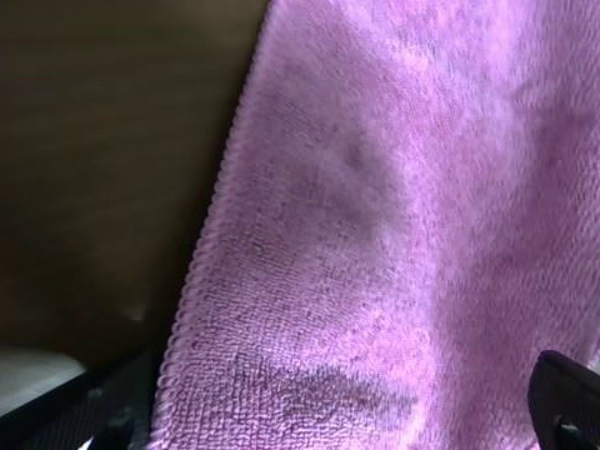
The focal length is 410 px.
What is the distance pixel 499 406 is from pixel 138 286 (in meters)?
0.13

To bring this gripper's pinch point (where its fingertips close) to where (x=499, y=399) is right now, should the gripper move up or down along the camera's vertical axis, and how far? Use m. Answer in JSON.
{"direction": "down", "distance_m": 0.029}

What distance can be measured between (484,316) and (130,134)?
130 millimetres

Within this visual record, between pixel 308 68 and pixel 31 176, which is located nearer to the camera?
pixel 31 176

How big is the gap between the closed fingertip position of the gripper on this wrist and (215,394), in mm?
32

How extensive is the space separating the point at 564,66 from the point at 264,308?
0.14 m

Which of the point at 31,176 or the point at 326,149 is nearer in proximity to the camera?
the point at 31,176

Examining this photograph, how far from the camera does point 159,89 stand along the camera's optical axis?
9.7 centimetres

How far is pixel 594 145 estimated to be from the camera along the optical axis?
13.4cm

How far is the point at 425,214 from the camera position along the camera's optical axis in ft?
0.45

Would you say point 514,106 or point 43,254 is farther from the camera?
point 514,106

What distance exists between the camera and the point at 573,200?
135 millimetres

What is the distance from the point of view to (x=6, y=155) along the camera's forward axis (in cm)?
8.4

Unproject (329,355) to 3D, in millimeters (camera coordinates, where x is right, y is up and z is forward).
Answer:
(9, -39, 121)

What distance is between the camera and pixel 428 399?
14.3 centimetres

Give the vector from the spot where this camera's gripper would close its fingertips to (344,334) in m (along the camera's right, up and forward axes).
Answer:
(0.005, 0.001, 0.028)

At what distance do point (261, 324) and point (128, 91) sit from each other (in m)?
0.07

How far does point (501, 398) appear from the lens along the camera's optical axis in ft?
0.46

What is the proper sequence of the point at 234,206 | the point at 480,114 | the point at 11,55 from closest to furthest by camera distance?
the point at 11,55
the point at 234,206
the point at 480,114

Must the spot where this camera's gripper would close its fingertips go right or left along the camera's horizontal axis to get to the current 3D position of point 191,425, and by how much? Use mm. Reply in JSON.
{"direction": "left", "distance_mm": 35}

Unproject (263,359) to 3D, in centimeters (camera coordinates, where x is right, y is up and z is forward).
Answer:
(-1.0, -3.6, 11.1)

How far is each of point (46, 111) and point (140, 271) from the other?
39mm

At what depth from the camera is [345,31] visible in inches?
4.61

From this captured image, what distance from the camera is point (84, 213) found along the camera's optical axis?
92 mm

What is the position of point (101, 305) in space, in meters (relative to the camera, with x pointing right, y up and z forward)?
(-0.044, -0.018, 0.096)

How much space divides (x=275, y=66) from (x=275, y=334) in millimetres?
72

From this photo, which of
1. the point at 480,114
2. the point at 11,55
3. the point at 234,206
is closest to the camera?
the point at 11,55
